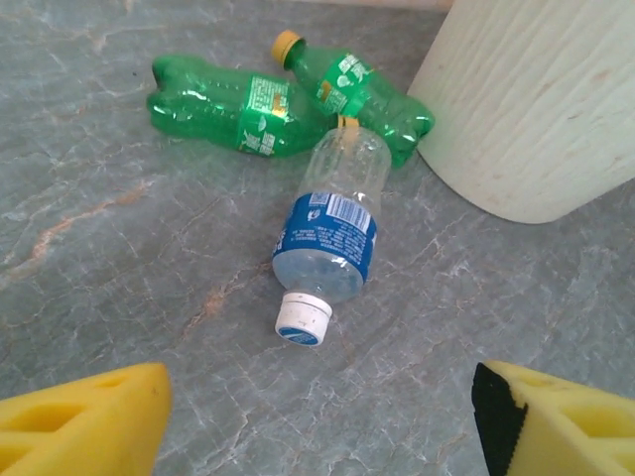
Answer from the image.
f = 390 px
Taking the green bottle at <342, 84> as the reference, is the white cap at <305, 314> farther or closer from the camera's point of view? Closer
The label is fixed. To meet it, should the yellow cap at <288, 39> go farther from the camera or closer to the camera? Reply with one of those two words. Closer
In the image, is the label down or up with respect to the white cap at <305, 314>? Up
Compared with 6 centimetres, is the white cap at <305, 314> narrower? Yes
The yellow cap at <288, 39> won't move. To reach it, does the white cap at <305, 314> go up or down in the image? Up
